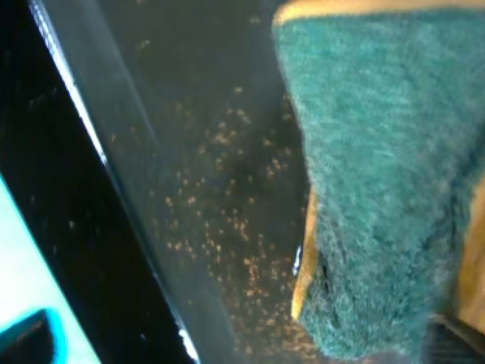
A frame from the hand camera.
Should the hand be moved left or right to match up with the sponge?
Going by the photo, right.
Does the hand have to go higher or lower in its camera image to point at the sponge?
Up, in the camera frame.
